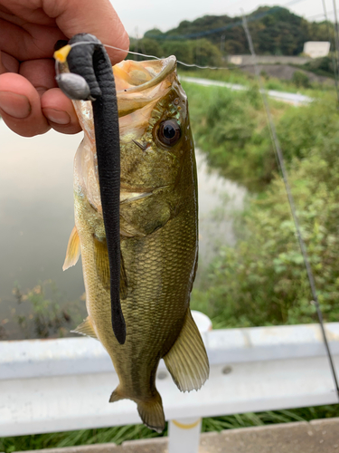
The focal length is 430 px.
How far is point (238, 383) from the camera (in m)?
0.310
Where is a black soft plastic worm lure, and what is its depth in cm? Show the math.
Location: (108, 148)
Endpoints: (87, 33), (122, 343)
Size in pixels = sqrt((122 - 87)^2 + (343 - 33)^2) = 312 px
True size: about 11.2 cm
Depth = focal length * true size / size in pixels = 430 * 11.2 / 312 = 15.4 cm
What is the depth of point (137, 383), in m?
0.235
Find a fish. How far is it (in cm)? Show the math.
Location: (145, 236)
Endpoints: (139, 62), (147, 426)
Size in pixels = sqrt((147 - 139)^2 + (426 - 62)^2) = 364 px
True size: about 17.7 cm
Depth = focal length * true size / size in pixels = 430 * 17.7 / 364 = 20.9 cm
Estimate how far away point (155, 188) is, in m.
0.203
